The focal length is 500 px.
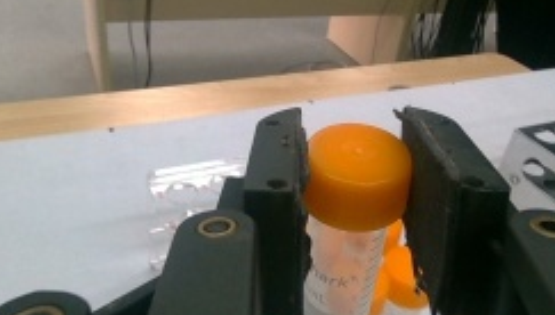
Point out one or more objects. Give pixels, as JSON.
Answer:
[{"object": "orange-capped clear tube", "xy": [359, 179]}]

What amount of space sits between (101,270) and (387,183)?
0.844ft

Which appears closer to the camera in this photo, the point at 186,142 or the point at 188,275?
the point at 188,275

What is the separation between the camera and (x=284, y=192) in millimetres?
78

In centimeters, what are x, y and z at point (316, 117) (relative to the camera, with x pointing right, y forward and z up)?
(3.9, 49.1, 4.0)

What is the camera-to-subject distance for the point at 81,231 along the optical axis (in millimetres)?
335

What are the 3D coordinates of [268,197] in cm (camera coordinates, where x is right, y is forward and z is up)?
(-0.1, 7.8, -0.6)

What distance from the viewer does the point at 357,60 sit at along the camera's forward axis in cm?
227.1

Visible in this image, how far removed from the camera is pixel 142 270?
313 millimetres

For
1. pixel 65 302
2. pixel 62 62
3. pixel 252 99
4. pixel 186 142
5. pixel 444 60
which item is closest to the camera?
pixel 65 302

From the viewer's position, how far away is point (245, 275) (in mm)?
63

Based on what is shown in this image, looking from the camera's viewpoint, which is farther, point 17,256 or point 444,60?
point 444,60

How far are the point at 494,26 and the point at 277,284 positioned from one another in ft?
5.707

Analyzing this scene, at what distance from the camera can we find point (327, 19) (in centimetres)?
268.0

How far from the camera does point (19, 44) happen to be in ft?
6.916

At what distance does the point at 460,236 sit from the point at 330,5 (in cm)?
177.4

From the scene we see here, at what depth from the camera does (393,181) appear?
0.097 metres

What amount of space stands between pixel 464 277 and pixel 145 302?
5.0 centimetres
